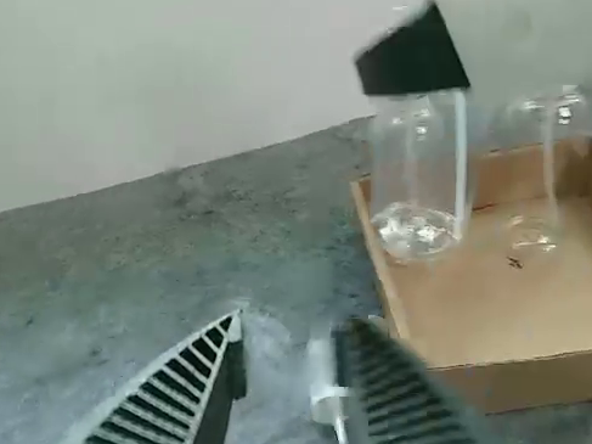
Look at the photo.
- farther target (point (48, 184), point (422, 134)): point (48, 184)
- measured depth of point (90, 4): 0.398 m
- distance point (82, 354) to point (570, 347): 0.265 m
- point (321, 301) observed depth: 0.324 m
- spatial distance point (321, 301) to point (422, 134): 0.110 m
- direct distance point (90, 4)–point (552, 302): 0.362 m
